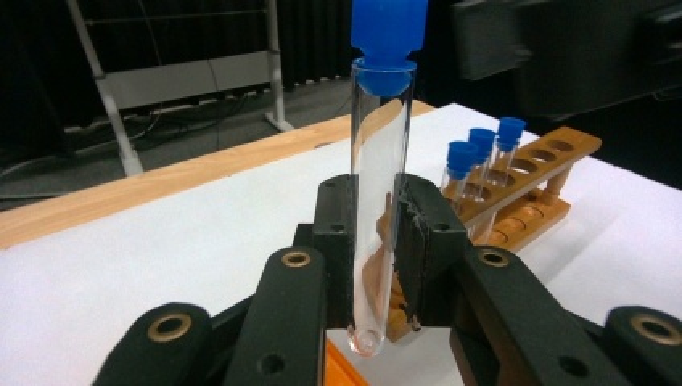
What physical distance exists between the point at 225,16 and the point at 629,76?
6.973ft

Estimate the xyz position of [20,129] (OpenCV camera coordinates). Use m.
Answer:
(-1.278, -0.256, 1.379)

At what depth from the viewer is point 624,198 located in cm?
38.3

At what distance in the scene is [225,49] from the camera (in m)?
1.939

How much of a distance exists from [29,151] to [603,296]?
6.369 feet

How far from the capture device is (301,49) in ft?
7.612

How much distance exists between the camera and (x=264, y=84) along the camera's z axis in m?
2.273

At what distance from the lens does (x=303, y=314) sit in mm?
57

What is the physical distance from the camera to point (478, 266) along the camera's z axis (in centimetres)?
7.0

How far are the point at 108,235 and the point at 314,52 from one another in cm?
231.4

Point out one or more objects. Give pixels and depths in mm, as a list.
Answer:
- test tube (382, 193): 78 mm
- wooden rack (555, 172): 270 mm

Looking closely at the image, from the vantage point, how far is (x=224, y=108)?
2135 mm

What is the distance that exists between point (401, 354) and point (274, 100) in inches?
69.68

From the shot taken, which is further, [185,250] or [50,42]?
[50,42]

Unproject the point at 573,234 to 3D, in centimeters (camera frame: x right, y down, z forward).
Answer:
(22.1, 3.8, 33.1)

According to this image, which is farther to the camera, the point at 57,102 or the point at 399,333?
the point at 57,102

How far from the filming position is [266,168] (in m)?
0.411

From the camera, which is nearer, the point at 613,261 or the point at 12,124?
the point at 613,261
